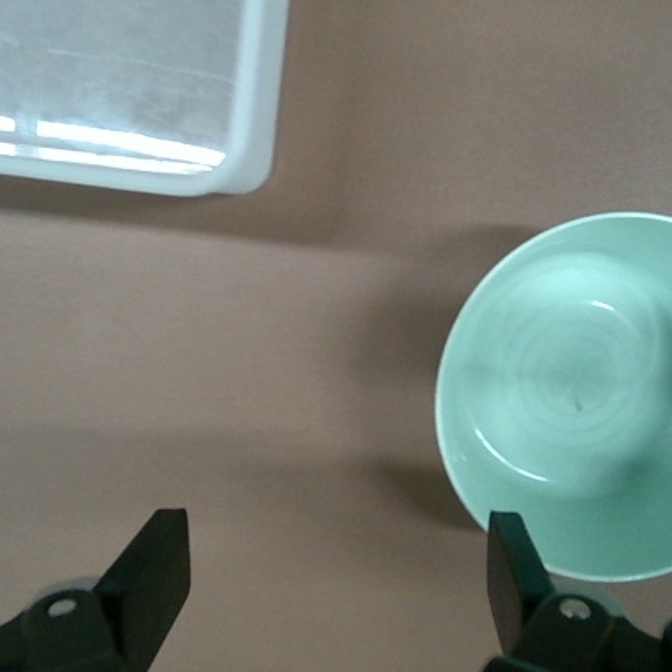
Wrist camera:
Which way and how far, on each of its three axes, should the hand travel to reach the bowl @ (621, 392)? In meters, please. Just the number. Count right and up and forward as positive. [+0.105, +0.025, +0.088]
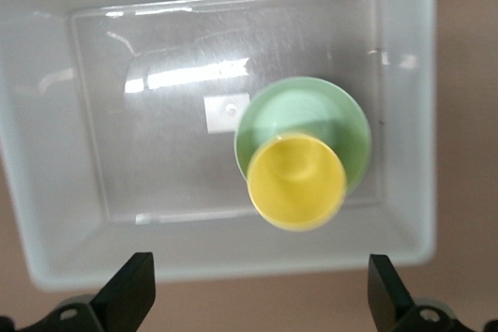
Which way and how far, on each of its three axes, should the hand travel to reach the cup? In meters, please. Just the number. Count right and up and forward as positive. [+0.026, +0.013, +0.168]
